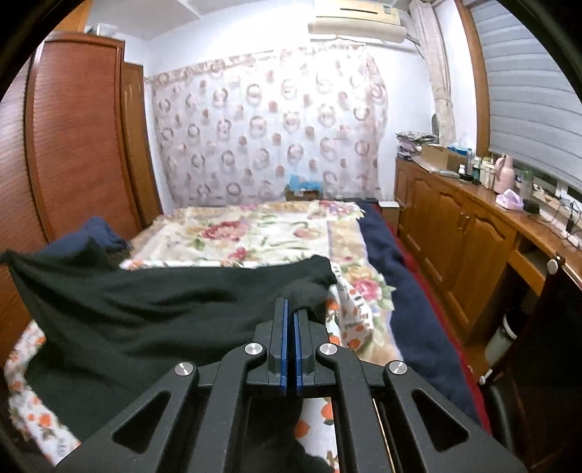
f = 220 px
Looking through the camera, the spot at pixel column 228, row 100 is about 1.6 meters away.
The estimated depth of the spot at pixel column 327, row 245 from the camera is 1.0 meters.
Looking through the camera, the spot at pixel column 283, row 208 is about 1.3 meters away.
